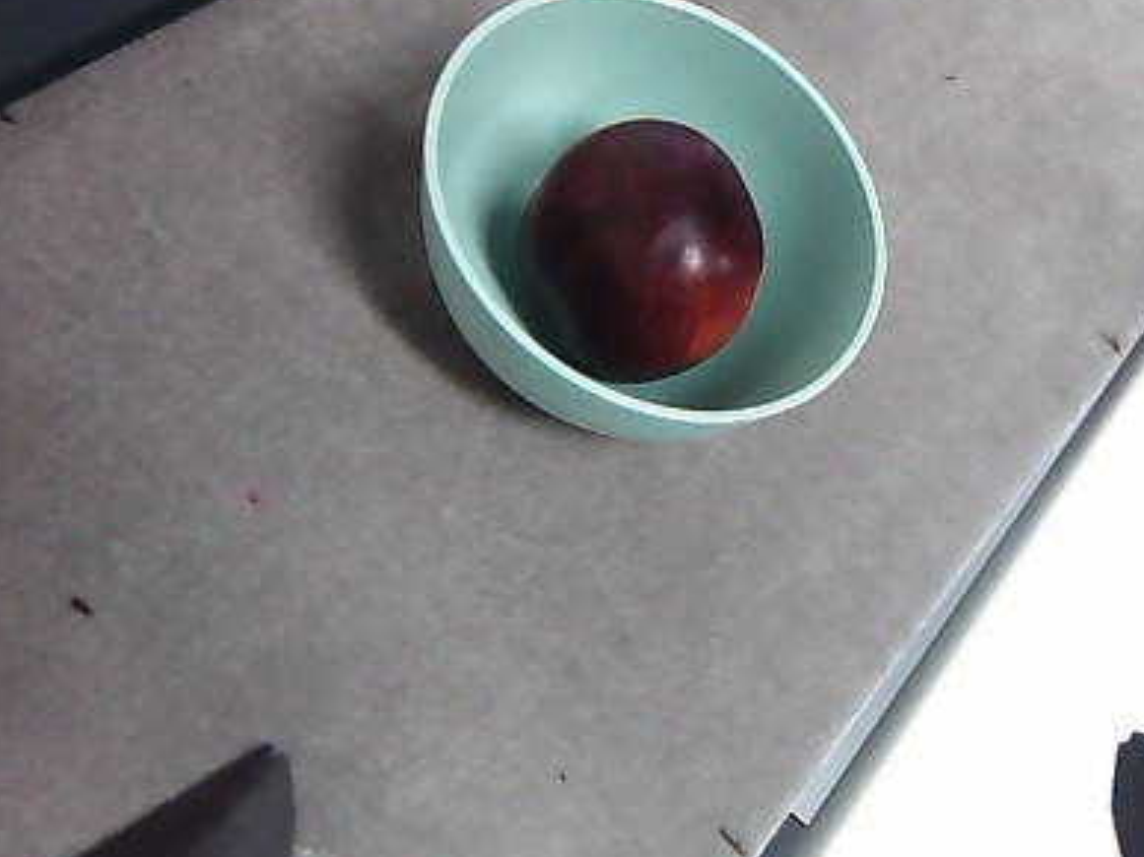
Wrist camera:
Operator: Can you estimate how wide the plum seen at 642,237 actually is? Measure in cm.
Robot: 5.8 centimetres.
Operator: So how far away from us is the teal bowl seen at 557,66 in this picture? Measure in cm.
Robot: 35.6 centimetres.
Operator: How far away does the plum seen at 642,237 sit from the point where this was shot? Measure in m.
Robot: 0.318 metres.
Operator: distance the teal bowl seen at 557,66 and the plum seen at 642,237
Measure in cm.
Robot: 6.8 centimetres.
